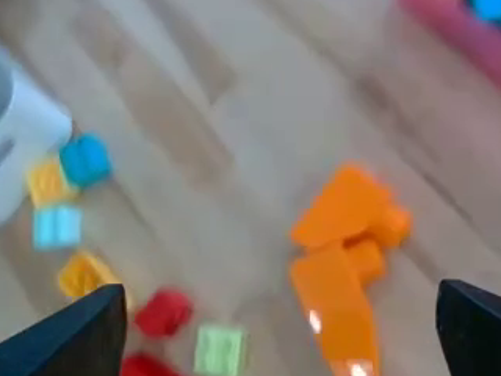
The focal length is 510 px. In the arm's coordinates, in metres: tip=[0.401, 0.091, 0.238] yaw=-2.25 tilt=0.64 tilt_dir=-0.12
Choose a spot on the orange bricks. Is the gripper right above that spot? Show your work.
Orange bricks: at (342, 273)
Spot straight below the gripper: (400, 314)
Gap right in the image ≈ -0.031 m
Gap up in the image ≈ 0.026 m
Image right, in the arm's axes = (cos(yaw), sin(yaw)) = (cos(-2.25), sin(-2.25)) = (-0.628, -0.778)
Image up, in the arm's axes = (-sin(yaw), cos(yaw)) = (0.778, -0.628)
Move = gap right × image right + gap up × image up = -0.031 × (-0.628, -0.778) + 0.026 × (0.778, -0.628) = (0.040, 0.008) m
Target = tip + move = (0.401, 0.091) + (0.040, 0.008) = (0.441, 0.099) m
Length of the move = √(0.040² + 0.008²) = 0.041 m
Lined up (within 0.02 m)? 0.041 ≥ 0.02, so no
